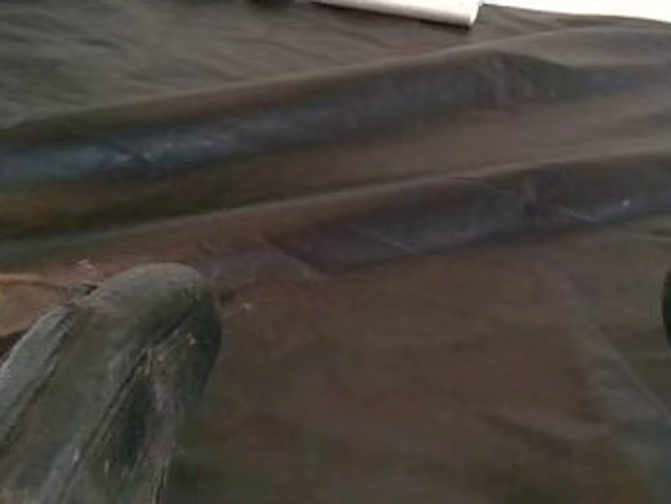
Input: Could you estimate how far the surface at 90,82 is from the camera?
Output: 34.4 cm
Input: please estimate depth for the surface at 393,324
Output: 22.0 cm
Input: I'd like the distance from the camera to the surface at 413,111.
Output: 34.1 cm
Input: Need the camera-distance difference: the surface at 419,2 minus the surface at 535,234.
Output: 22.8 cm
